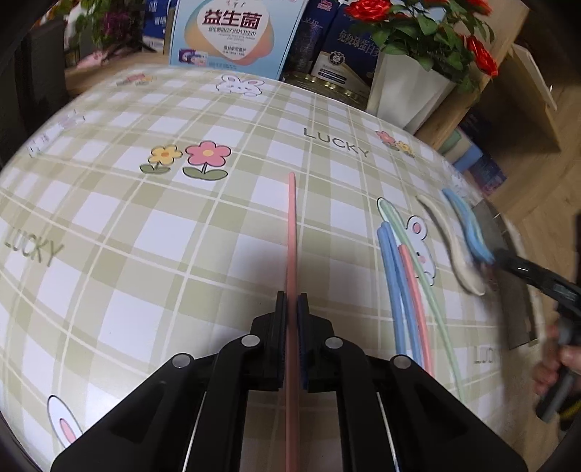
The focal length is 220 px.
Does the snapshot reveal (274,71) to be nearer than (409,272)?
No

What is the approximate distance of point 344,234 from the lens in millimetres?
175

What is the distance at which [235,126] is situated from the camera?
21.3cm

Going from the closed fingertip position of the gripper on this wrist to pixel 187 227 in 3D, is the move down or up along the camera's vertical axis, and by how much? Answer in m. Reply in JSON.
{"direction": "up", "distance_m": 0.044}

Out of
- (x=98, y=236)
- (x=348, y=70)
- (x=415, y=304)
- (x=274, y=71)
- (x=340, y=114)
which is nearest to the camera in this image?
(x=98, y=236)

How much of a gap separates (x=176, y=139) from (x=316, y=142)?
15.3cm

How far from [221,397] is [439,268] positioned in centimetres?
23.0

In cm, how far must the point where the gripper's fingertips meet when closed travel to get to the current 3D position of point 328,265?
4.1

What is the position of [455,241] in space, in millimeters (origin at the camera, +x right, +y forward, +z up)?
(198, 212, 0)

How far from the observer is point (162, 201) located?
0.140 meters

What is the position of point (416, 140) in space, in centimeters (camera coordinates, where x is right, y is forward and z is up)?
(25.6, 36.3, 20.2)

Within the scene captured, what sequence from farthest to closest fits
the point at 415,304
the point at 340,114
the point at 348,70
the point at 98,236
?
the point at 348,70 > the point at 340,114 > the point at 415,304 > the point at 98,236

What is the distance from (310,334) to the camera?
0.276ft

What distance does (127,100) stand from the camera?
19.8 centimetres

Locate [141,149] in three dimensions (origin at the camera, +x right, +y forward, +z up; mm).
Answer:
(-135, 160, 84)

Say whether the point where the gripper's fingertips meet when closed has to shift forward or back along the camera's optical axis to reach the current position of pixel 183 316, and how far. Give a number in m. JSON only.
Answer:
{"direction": "back", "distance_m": 0.023}

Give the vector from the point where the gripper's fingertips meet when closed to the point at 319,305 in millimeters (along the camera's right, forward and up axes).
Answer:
(20, 6, -6)

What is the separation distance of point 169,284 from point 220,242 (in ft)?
0.141

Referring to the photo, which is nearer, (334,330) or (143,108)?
(334,330)

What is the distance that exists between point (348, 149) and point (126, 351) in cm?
29.3

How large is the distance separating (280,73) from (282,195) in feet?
1.252

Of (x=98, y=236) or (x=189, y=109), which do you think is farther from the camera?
(x=189, y=109)

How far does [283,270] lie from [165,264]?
7.5 centimetres

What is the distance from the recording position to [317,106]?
312 millimetres

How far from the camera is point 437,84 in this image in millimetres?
263

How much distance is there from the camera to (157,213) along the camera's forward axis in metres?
0.135

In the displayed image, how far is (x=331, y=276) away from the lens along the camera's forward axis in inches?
5.94
